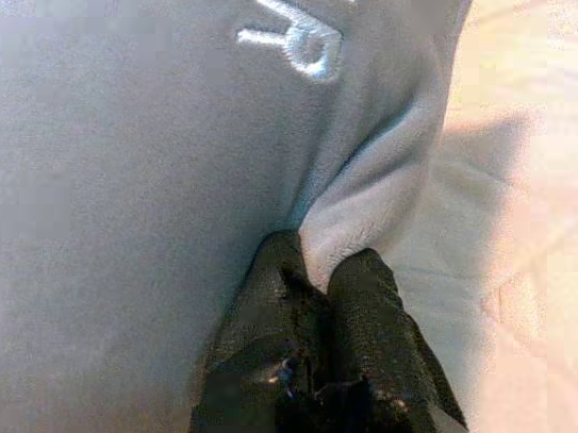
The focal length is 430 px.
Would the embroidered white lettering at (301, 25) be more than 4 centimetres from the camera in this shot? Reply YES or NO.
YES
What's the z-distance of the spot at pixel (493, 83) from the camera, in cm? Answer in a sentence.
Along the camera's viewing axis, the spot at pixel (493, 83) is 37.8 centimetres out.
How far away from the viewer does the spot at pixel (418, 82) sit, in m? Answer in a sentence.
The estimated depth of the spot at pixel (418, 82) from the camera is 0.106 metres.
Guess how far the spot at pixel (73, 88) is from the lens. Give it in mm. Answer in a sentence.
The spot at pixel (73, 88) lies at roughly 83 millimetres from the camera.
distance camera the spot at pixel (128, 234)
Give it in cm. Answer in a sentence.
The range from the camera to the spot at pixel (128, 234) is 7.7 centimetres.
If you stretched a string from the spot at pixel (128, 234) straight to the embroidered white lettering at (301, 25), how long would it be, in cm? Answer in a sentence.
The distance of the spot at pixel (128, 234) from the embroidered white lettering at (301, 25) is about 5.9 centimetres.
